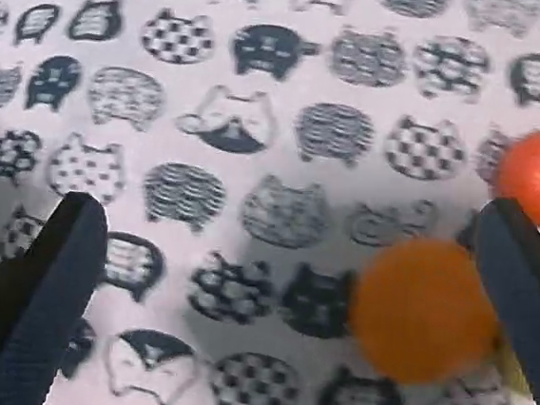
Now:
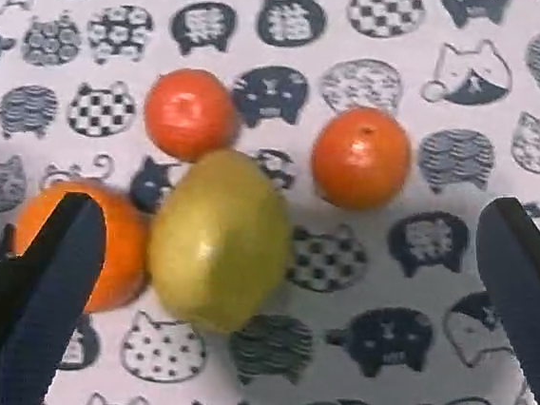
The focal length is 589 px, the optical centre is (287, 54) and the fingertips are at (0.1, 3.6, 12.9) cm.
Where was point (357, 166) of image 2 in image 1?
out of view
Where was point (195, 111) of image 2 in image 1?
out of view
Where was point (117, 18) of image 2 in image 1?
[450, 50]
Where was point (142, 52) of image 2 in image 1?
[476, 94]
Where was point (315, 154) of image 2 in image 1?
out of view
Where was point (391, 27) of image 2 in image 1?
out of view
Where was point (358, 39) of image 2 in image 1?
out of view
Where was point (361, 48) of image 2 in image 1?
out of view
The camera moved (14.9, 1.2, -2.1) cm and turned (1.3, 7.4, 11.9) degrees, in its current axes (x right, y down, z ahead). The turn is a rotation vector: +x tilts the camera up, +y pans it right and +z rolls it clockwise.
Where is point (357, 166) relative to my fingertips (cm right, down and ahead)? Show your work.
In image 1: out of view, so can't triangulate
Depth by eye: about 25.7 cm
Right of the camera = (x - centre x) * depth / focal length = (357 - 287) * 25.7 / 589 = 3.1 cm
Down from the camera = (y - centre y) * depth / focal length = (166 - 54) * 25.7 / 589 = 4.9 cm
From the fingertips = (right, down, depth) - fingertips = (3.1, 4.9, 25.7) - (0.1, 3.6, 12.9) = (3.0, 1.3, 12.8) cm
Between the fingers? no
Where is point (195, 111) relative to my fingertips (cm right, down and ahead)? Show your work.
In image 1: out of view, so can't triangulate
Depth by eye: about 27.6 cm
Right of the camera = (x - centre x) * depth / focal length = (195 - 287) * 27.6 / 589 = -4.3 cm
Down from the camera = (y - centre y) * depth / focal length = (111 - 54) * 27.6 / 589 = 2.7 cm
From the fingertips = (right, down, depth) - fingertips = (-4.3, 2.7, 27.6) - (0.1, 3.6, 12.9) = (-4.4, -0.9, 14.7) cm
Between the fingers? no
